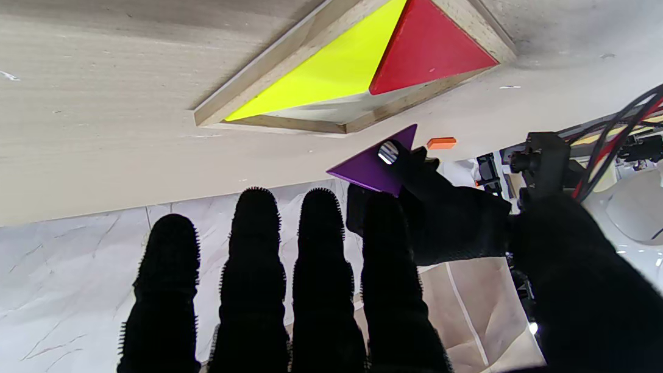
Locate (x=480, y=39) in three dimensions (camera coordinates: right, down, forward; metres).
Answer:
(0.085, -0.084, 0.190)

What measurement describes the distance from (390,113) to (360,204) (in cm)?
8.7

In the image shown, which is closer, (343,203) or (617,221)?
(617,221)

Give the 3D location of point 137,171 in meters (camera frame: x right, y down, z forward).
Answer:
(-0.186, -0.014, 0.315)

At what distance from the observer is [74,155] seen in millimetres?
239

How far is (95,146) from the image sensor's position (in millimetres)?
234

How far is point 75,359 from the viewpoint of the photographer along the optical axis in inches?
17.55

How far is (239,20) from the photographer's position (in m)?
0.14

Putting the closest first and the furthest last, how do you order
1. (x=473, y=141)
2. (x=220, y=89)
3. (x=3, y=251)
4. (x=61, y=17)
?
1. (x=61, y=17)
2. (x=220, y=89)
3. (x=3, y=251)
4. (x=473, y=141)

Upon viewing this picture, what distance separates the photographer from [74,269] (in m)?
0.47

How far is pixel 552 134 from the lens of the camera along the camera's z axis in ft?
0.83

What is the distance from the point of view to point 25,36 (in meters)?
0.12

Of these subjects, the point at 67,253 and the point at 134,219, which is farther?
the point at 134,219

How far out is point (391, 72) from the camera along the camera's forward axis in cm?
20.4

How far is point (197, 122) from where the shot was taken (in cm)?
22.1

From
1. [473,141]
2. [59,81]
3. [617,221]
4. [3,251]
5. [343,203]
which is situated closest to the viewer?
[59,81]

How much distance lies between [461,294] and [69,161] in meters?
1.00

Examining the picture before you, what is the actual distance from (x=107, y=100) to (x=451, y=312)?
0.97 meters

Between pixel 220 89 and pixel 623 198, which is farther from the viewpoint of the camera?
pixel 623 198

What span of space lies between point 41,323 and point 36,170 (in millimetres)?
314

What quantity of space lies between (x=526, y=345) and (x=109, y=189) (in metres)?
1.28

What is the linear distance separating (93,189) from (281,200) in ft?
1.30

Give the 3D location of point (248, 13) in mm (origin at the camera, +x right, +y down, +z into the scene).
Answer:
(-35, -74, 140)
